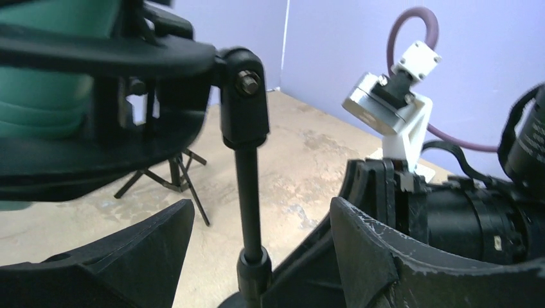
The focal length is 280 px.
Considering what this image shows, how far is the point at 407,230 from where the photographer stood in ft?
0.501

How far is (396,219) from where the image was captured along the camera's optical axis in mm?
157

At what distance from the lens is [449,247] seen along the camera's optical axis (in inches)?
6.29

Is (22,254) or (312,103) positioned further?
(312,103)

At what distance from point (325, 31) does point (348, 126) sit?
0.260m

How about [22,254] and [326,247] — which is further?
[22,254]

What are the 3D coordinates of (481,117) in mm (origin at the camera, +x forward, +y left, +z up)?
(529, -396, 77)

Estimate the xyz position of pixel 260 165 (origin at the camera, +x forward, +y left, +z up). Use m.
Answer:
(0.530, 0.031, -0.018)

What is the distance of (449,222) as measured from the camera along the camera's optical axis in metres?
0.162

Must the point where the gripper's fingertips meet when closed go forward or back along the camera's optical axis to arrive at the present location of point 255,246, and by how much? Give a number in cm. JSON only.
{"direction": "forward", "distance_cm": 2.0}

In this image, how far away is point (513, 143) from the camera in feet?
0.525

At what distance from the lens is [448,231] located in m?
0.160

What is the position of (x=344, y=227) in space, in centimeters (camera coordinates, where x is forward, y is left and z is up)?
(12.2, -3.0, -3.1)

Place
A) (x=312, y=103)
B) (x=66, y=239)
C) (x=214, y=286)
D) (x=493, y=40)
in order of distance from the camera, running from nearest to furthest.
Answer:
1. (x=214, y=286)
2. (x=66, y=239)
3. (x=493, y=40)
4. (x=312, y=103)

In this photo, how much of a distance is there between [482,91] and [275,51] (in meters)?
0.561

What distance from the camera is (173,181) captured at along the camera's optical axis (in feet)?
1.410

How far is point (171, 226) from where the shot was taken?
0.112m

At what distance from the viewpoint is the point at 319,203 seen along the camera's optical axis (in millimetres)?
456

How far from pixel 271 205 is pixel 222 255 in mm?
118

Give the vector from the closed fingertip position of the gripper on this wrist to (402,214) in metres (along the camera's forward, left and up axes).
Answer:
(0.008, -0.079, -0.008)

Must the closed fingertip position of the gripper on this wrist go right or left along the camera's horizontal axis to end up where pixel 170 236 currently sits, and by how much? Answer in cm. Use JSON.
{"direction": "left", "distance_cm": 3.6}

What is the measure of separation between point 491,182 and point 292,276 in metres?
0.142

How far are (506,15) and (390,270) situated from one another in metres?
0.587

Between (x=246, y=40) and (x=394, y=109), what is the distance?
0.686 meters

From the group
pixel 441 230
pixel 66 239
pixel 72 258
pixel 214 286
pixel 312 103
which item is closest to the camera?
pixel 72 258

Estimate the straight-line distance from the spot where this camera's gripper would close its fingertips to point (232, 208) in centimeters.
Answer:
29.3
